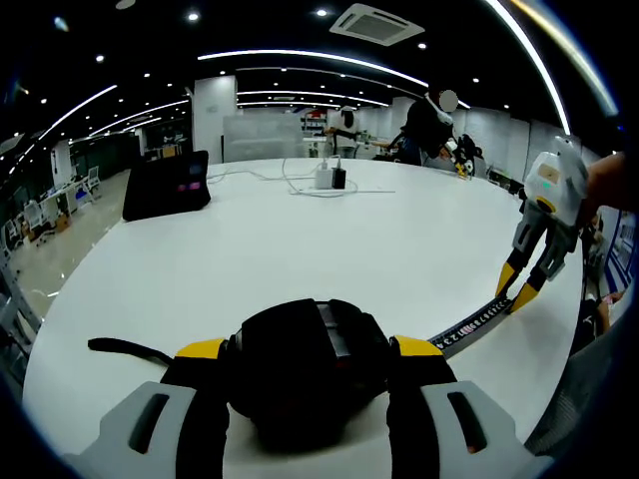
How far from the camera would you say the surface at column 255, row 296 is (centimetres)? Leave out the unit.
21.5
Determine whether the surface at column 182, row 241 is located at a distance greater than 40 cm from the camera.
no
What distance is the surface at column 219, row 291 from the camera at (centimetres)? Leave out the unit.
21.6
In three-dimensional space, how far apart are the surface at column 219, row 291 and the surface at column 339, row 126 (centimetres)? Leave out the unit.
301.3
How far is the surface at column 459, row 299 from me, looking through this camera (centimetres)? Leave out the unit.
20.9
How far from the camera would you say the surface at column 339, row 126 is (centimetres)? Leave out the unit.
265.1
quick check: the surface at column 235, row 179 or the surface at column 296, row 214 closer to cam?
surface at column 296, row 214
